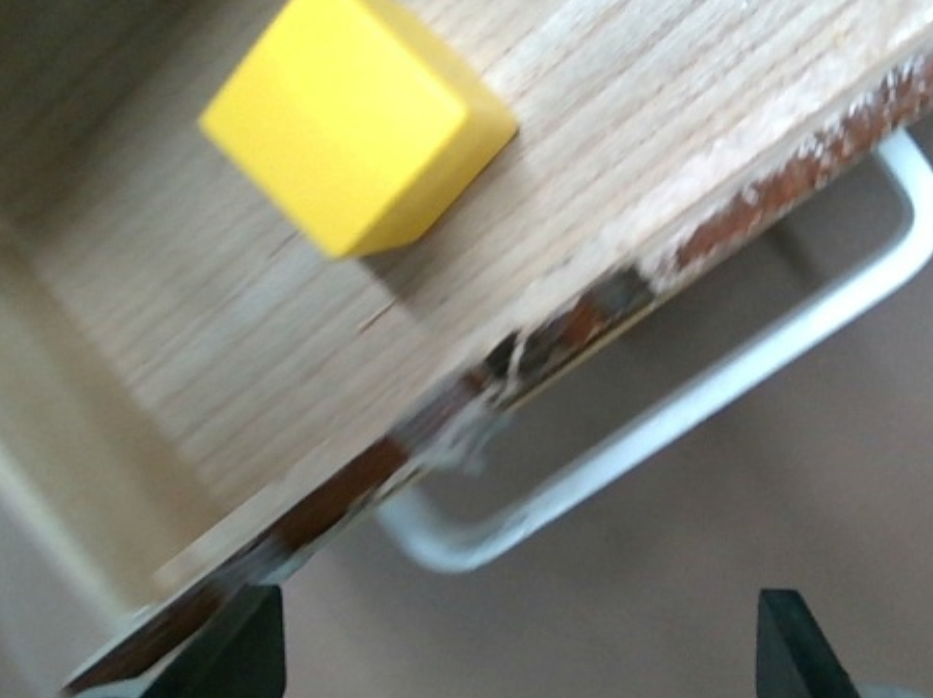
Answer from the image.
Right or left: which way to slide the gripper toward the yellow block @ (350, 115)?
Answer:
Left.
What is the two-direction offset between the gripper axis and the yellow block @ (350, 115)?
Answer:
4.1cm left and 10.4cm up.
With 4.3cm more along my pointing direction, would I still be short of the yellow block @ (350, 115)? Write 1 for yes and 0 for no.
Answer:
0
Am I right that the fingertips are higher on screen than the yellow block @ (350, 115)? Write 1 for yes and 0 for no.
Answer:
0.
